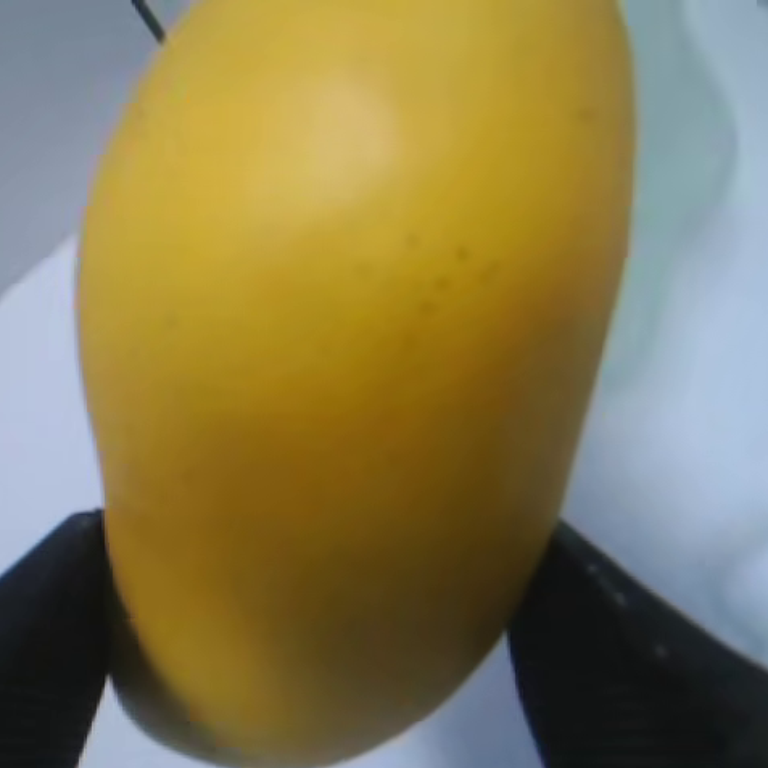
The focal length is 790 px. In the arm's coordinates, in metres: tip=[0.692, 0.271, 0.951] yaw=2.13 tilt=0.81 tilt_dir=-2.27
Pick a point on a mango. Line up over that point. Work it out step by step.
Mango: pixel (358, 356)
Where the gripper would land: (311, 591)
Error right in the picture ≈ 0.020 m
Error up in the picture ≈ 0.013 m
Picture right, in the arm's axes = (cos(yaw), sin(yaw)) = (cos(2.13), sin(2.13)) = (-0.531, 0.848)
Picture up, in the arm's axes = (-sin(yaw), cos(yaw)) = (-0.848, -0.531)
Move = error right × picture right + error up × picture up = 0.020 × (-0.531, 0.848) + 0.013 × (-0.848, -0.531) = (-0.022, 0.010) m
Goal = tip + move = (0.692, 0.271) + (-0.022, 0.010) = (0.670, 0.281) m
Length of the move = √((-0.022)² + 0.010²) = 0.024 m
Lined up before moving (within 0.02 m)? 0.024 ≥ 0.02, so no
